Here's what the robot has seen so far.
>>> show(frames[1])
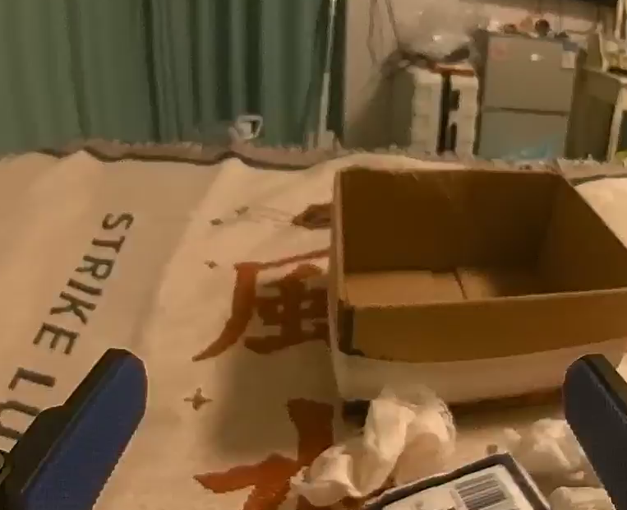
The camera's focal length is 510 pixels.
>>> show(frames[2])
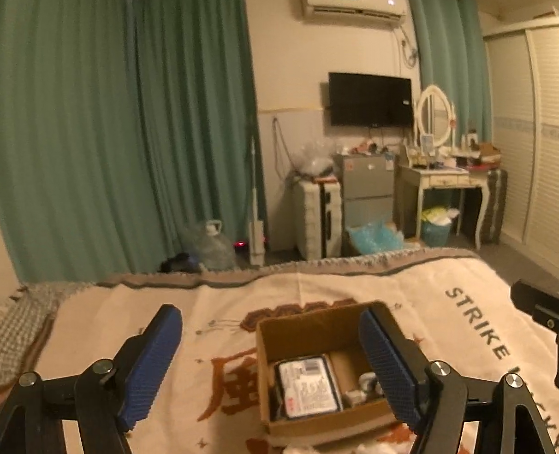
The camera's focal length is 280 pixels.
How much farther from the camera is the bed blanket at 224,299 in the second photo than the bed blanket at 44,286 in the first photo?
6.7 inches
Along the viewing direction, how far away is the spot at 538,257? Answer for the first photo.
About 18.8 inches
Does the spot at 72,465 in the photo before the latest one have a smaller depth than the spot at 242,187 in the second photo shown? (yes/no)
Yes
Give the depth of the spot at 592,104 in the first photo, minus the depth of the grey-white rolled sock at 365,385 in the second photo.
61.3 inches
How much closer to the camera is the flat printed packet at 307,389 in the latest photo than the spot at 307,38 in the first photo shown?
70.8 inches
